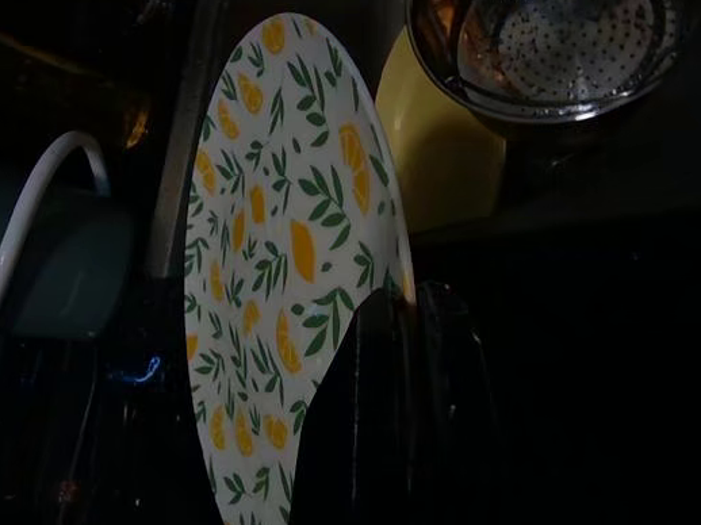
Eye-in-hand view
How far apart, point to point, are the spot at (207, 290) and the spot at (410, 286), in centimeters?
14.0 centimeters.
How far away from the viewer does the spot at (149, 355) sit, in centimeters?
35.2 centimeters.
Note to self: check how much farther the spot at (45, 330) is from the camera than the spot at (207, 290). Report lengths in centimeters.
13.1 centimeters.
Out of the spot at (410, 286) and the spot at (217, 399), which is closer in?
The spot at (410, 286).
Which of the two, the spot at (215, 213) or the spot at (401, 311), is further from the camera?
The spot at (215, 213).
